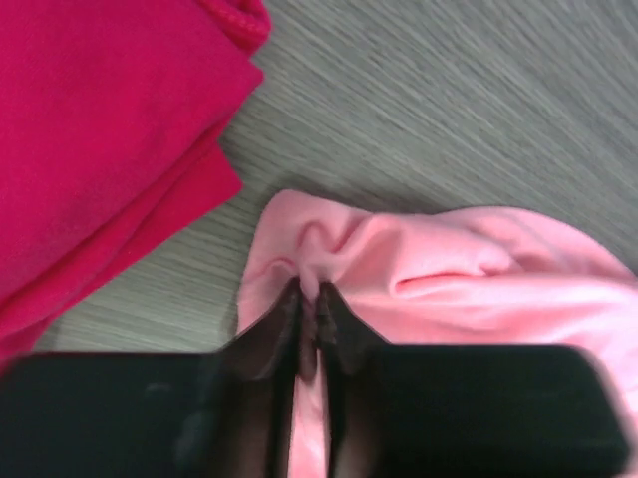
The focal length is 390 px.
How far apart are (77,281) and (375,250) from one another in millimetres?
98

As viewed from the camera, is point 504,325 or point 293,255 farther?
point 504,325

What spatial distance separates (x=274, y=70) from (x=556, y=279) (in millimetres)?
149

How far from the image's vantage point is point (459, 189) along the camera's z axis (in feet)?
0.528

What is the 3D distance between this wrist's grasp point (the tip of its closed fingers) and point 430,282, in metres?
0.047

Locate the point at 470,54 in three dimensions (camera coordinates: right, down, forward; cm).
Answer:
(5.4, -6.8, 14.0)

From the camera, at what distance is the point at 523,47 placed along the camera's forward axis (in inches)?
5.72

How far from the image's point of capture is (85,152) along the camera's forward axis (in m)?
0.088

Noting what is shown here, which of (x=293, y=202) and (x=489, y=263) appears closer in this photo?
(x=293, y=202)

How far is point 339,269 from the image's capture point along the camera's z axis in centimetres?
14.8

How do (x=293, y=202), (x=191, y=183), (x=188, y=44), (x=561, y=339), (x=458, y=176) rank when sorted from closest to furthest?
(x=188, y=44) → (x=191, y=183) → (x=293, y=202) → (x=458, y=176) → (x=561, y=339)

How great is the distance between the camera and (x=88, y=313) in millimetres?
135

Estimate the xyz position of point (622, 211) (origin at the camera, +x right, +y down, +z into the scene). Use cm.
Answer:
(15.2, -1.5, 19.5)

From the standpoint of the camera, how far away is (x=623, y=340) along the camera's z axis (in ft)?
0.677

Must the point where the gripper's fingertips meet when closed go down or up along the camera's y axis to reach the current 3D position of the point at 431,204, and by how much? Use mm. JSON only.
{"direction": "up", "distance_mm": 33}

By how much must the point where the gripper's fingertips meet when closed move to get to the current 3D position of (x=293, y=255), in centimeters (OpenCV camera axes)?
(-0.6, -1.3, -0.5)

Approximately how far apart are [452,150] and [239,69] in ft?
0.304

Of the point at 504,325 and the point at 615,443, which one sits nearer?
the point at 615,443

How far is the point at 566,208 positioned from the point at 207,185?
0.163 meters

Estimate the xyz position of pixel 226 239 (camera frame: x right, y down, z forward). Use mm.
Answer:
(-33, -1, 140)

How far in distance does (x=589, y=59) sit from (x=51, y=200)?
7.64 inches

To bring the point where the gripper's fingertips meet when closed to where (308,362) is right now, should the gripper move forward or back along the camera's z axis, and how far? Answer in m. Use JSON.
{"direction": "back", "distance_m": 0.020}

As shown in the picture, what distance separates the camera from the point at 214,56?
0.294 ft

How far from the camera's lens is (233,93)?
0.094 meters

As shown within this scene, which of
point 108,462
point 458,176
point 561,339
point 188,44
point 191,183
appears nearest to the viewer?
point 108,462

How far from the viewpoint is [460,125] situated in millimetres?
150

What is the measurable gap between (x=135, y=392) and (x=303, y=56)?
0.385 ft
